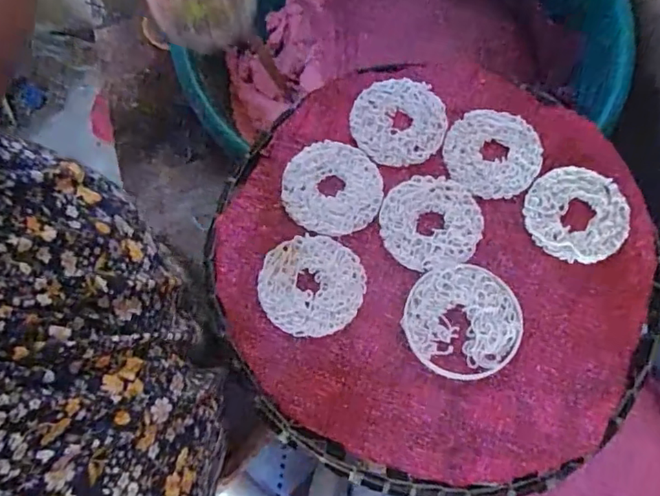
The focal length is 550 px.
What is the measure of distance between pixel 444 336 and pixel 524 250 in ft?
0.33

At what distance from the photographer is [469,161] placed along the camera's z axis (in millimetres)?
466

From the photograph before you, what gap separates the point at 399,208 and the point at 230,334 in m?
0.17

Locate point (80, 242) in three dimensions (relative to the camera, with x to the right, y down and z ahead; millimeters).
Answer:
(-134, -3, 299)

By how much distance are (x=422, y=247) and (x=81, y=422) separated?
27.5 centimetres

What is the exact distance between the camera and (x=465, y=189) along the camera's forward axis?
456mm

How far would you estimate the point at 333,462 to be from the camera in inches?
15.04

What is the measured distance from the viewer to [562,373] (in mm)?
403

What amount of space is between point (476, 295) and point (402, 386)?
3.58 inches

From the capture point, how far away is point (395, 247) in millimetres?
441

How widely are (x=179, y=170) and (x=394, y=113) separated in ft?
1.00

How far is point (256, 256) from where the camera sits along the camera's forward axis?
17.07 inches

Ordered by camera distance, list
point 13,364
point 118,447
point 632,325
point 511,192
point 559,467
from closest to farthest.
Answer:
point 13,364
point 118,447
point 559,467
point 632,325
point 511,192

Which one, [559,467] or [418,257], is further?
[418,257]

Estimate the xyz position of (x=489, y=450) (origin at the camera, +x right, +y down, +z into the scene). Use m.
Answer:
(0.114, 0.144, 0.384)

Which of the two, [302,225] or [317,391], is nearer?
[317,391]

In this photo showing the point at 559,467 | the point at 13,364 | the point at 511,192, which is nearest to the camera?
the point at 13,364

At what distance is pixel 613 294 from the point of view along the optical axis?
0.43 m

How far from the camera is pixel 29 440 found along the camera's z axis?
0.777 ft

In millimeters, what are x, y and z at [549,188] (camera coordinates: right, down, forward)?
(184, -50, 455)

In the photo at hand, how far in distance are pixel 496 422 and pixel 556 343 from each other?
0.258 ft

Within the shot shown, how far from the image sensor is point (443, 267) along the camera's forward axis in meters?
0.43

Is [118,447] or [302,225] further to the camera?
[302,225]
